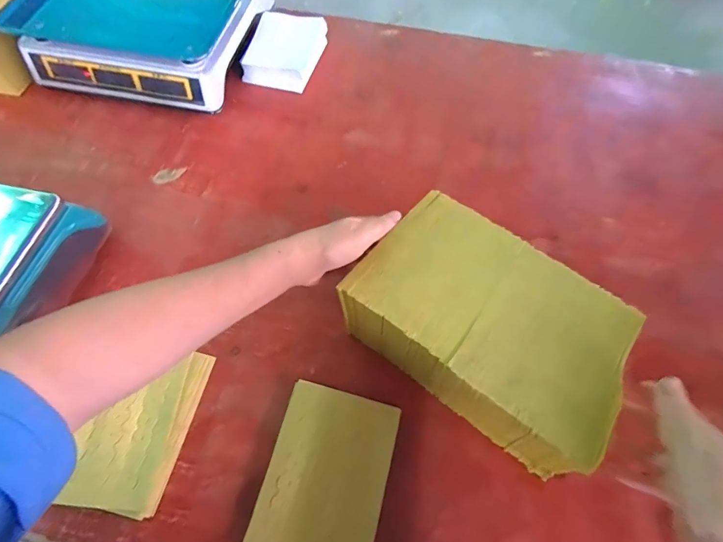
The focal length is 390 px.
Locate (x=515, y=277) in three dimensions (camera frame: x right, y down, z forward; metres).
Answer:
(0.153, 0.005, 0.382)

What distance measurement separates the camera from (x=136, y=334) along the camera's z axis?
0.296 meters

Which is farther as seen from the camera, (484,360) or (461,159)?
(461,159)

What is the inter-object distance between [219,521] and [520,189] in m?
0.562

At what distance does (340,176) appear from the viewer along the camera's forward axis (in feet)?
1.950

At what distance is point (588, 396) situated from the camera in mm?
335

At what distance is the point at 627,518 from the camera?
0.401m

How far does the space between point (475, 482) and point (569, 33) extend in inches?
100.59

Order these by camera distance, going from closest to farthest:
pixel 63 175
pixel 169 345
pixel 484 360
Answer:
pixel 169 345
pixel 484 360
pixel 63 175

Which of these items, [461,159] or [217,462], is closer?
[217,462]

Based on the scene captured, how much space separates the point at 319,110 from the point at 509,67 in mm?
357

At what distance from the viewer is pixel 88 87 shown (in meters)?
0.608

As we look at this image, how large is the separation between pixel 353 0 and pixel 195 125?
203.2 centimetres

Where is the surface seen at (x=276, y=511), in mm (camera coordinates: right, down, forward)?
(-82, 233, 388)

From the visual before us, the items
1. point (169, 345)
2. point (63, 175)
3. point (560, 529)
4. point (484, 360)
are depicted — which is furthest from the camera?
point (63, 175)

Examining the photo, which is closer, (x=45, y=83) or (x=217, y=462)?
(x=217, y=462)

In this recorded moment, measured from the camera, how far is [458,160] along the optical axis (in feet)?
2.001

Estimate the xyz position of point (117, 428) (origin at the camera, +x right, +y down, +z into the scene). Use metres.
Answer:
(-0.251, 0.161, 0.407)

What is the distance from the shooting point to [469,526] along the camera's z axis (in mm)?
400

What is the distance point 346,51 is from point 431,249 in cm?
49.4

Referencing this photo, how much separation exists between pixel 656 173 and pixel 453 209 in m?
0.404

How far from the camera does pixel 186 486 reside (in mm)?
409

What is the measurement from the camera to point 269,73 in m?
0.654
